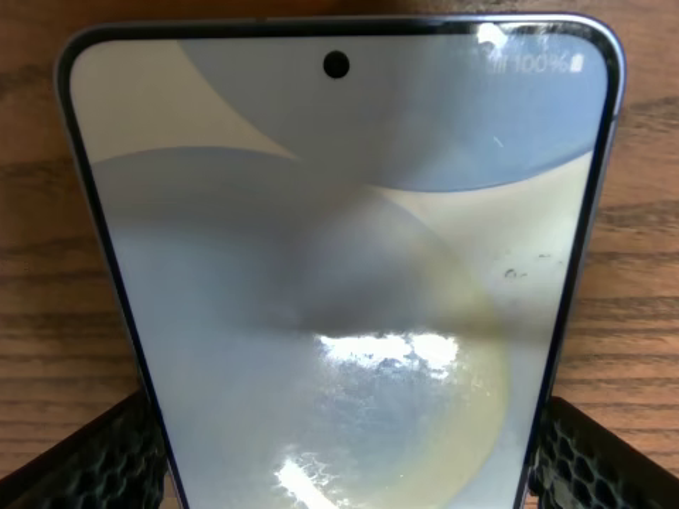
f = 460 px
Is it the case that the spot at (635, 392) is closer to the camera than the spot at (335, 176)?
No.
I need to know: is the spot at (650, 140) over 100 millimetres from the camera?
No.
Work out how far the spot at (307, 190) is from the camera's viewpoint.
The depth is 63 millimetres.
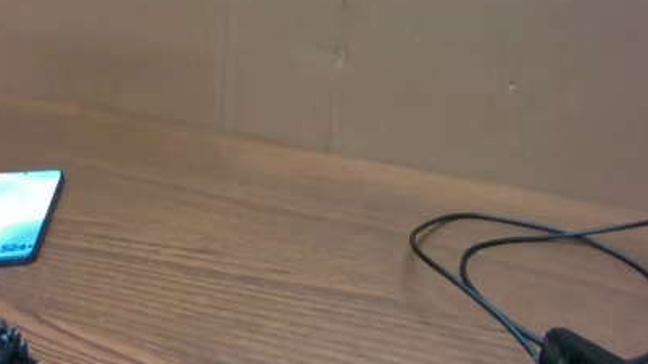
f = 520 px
Is it the case that the spot at (78, 221) is closer to the camera than the spot at (545, 18)?
Yes.
I need to know: is the spot at (205, 358) over 660 millimetres from the camera?
No.
Work out how far the spot at (389, 237) is from the camera's viewpoint.
The depth is 493 millimetres.
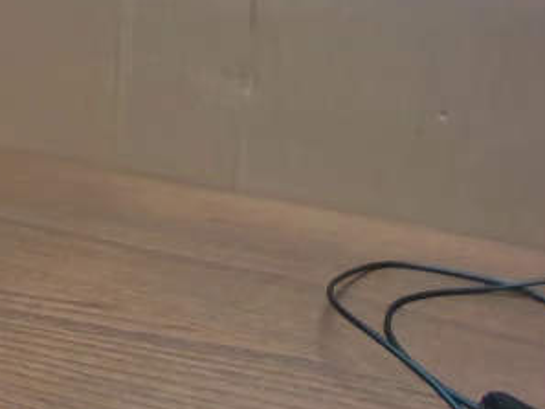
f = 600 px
Is it the case that the spot at (388, 334) is closer to the camera than the spot at (155, 252)?
Yes.
I need to know: is the spot at (133, 290) over 700 millimetres from the camera?
No.
Work out how far the spot at (153, 402) is from the camera's viewpoint.
The depth is 352 millimetres.
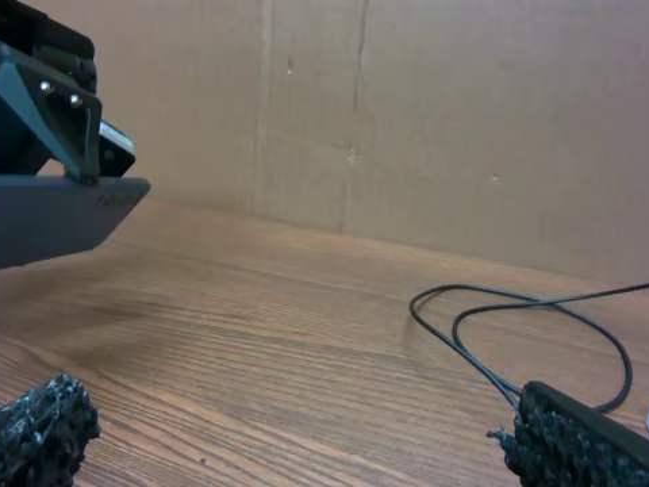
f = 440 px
Is it the case that the spot at (211, 299) is closer to the camera than the spot at (189, 152)?
Yes.
I need to know: is the spot at (317, 409) over 800 millimetres from the camera?
No.
Work out how far the spot at (33, 100) is from the camera's viewpoint.
The depth is 242 millimetres.
